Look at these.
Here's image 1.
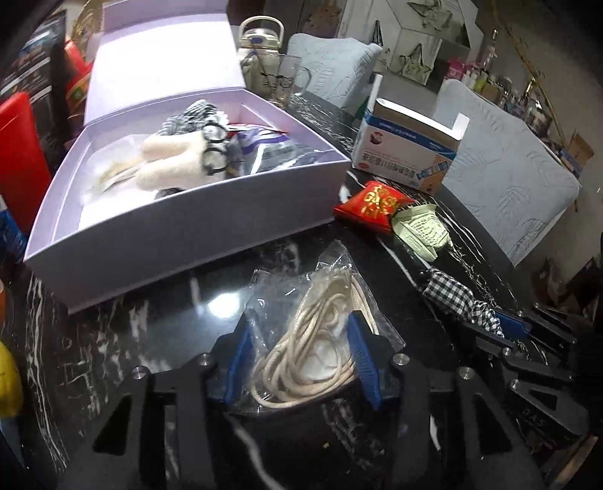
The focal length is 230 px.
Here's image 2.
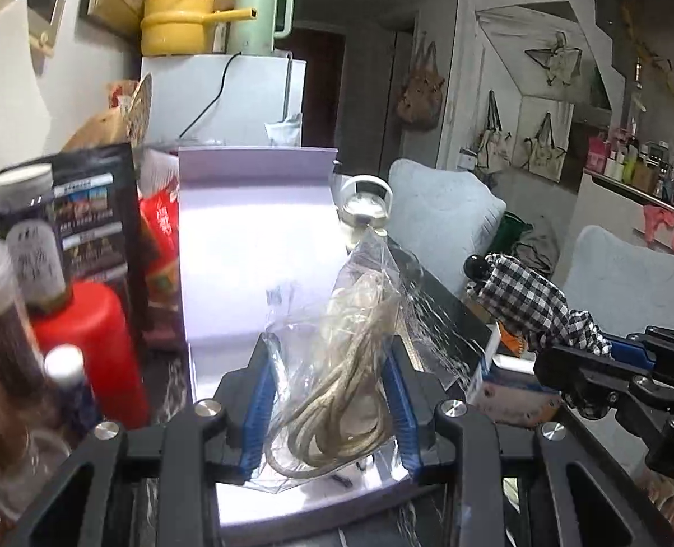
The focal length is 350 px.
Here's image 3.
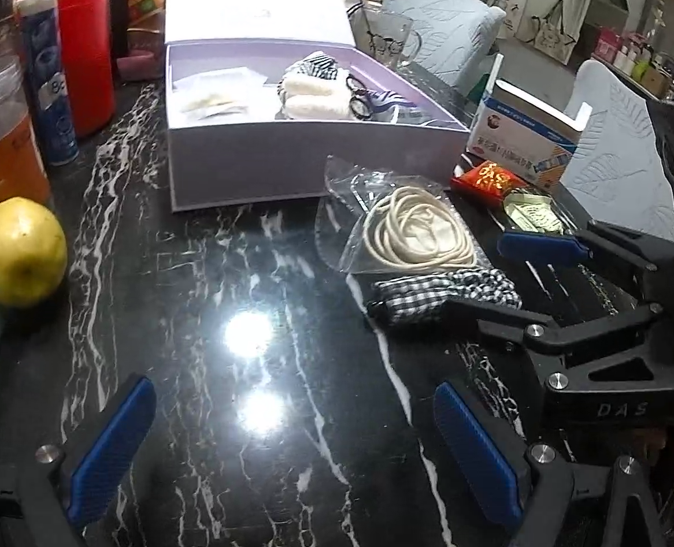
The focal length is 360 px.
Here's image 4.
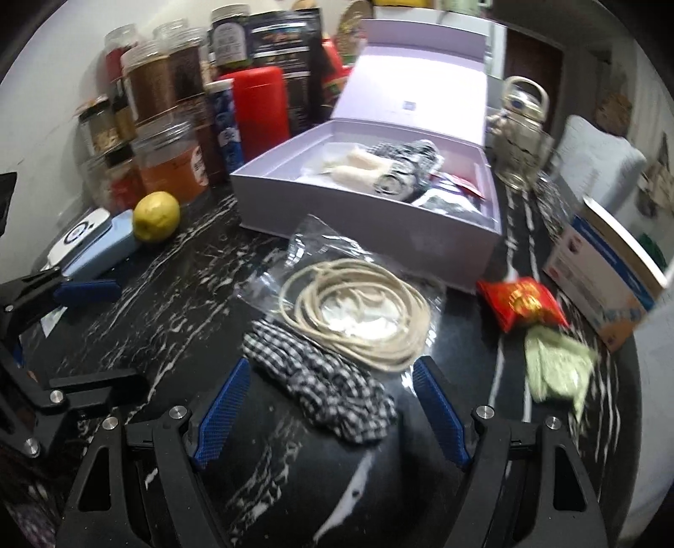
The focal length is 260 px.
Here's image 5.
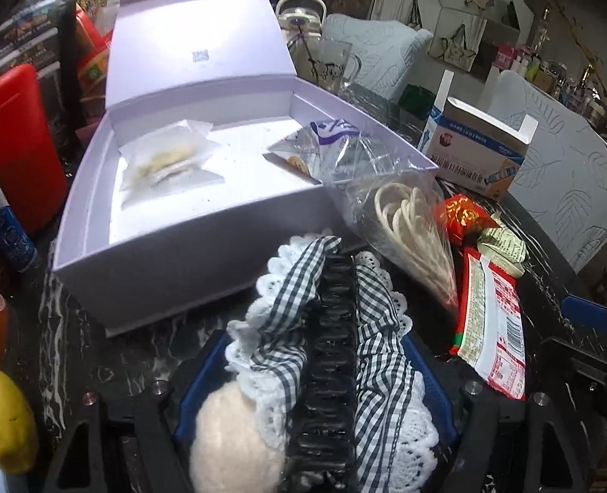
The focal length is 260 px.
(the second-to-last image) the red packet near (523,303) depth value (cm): 13.8
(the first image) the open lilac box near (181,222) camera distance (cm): 11.0
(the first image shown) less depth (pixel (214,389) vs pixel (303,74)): pixel (214,389)
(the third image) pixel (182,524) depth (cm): 9.9
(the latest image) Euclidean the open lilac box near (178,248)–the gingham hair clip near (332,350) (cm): 7.2
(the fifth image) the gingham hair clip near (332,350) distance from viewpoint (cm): 8.5
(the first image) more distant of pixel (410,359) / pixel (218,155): pixel (218,155)
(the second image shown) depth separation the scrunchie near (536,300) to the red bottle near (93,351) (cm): 10.5
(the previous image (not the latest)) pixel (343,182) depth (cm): 20.2
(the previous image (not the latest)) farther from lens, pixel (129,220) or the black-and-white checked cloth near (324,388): pixel (129,220)
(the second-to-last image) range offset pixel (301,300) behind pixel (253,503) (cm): 6.6
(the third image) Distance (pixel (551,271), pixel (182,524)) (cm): 29.8
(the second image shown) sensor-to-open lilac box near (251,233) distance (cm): 43.6
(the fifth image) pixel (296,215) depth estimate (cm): 12.1
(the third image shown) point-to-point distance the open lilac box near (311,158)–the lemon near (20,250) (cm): 17.4
